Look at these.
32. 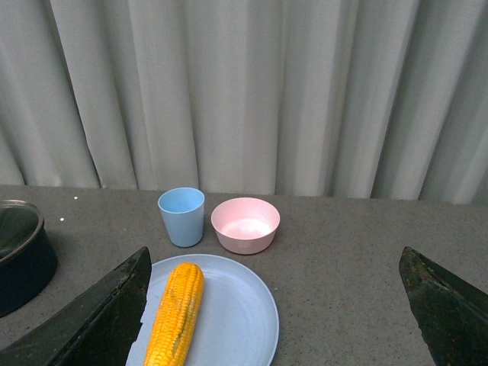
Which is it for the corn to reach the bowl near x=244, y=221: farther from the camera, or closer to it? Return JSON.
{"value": "farther"}
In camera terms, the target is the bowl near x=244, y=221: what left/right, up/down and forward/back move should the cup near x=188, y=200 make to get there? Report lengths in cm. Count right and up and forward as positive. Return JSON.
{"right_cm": 10.2, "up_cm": -4.2, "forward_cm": 3.3}
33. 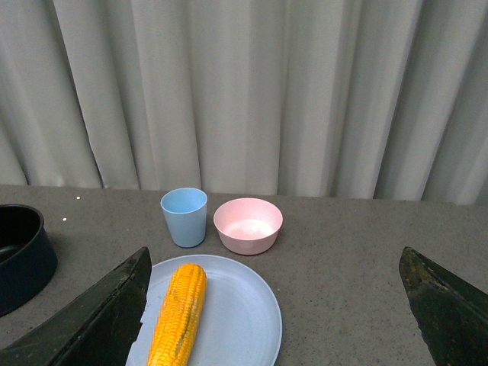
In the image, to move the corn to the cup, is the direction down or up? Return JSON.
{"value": "up"}
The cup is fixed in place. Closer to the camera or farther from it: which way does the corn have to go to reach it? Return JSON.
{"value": "farther"}
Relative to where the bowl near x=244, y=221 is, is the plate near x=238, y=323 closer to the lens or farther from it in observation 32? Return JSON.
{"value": "closer"}
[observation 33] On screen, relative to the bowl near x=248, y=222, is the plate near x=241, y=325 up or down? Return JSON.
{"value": "down"}
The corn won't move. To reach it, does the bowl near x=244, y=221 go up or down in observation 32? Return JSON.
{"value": "down"}
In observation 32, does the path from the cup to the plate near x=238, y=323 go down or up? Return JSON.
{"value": "down"}
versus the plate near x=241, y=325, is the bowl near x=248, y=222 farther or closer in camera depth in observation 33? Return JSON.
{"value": "farther"}
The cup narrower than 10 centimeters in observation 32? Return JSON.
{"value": true}
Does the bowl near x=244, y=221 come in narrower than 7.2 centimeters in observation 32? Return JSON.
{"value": false}
